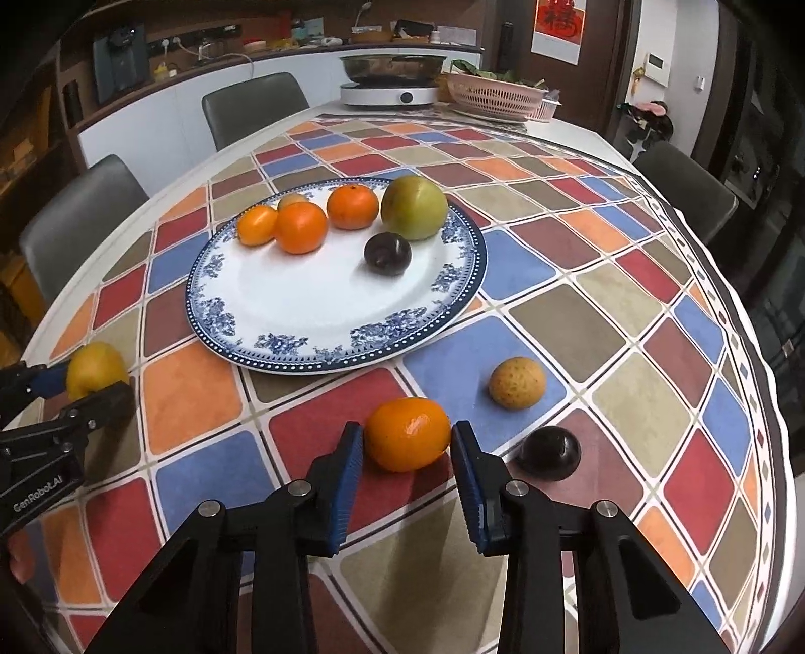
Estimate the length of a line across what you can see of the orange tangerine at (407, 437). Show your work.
Physical size ≈ 3.0 cm
Endpoints: (405, 397), (409, 472)
Size in pixels = √((409 − 405)² + (472 − 397)²) = 75 px
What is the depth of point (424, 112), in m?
0.55
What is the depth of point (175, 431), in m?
0.13
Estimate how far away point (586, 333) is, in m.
0.18
